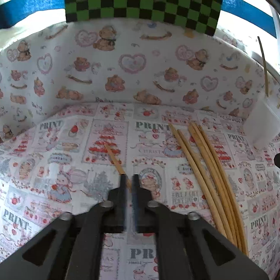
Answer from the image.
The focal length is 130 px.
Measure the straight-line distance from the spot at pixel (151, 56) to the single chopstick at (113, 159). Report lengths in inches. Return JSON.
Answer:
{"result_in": 5.7}
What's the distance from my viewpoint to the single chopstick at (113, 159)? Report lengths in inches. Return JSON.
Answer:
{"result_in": 6.1}
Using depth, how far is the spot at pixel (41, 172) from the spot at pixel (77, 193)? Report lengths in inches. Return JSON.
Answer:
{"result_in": 2.6}
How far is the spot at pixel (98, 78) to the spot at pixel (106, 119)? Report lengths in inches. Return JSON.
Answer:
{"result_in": 2.5}
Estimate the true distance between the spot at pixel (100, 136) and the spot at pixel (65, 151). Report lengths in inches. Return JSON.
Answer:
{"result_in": 2.0}
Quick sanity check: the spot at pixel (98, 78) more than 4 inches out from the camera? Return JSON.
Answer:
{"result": true}
